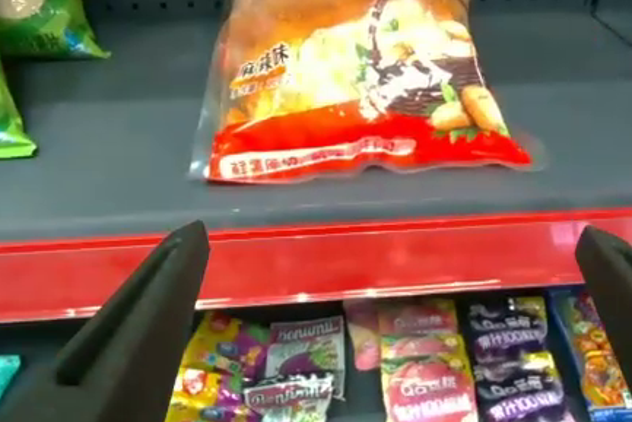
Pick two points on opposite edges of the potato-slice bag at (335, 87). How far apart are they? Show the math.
Real size ≈ 15.7 cm
Edges: (207, 87), (488, 87)
Size in pixels = 488 - 207 = 281 px
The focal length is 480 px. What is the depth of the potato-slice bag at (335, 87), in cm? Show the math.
Distance = focal length * real size / size in pixels = 480 * 15.7 / 281 = 26.8 cm
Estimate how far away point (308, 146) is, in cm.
25.7
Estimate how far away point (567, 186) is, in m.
0.256
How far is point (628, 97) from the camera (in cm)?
33.4
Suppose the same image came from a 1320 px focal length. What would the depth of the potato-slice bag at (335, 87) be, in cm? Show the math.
Distance = focal length * real size / size in pixels = 1320 * 15.7 / 281 = 73.8 cm
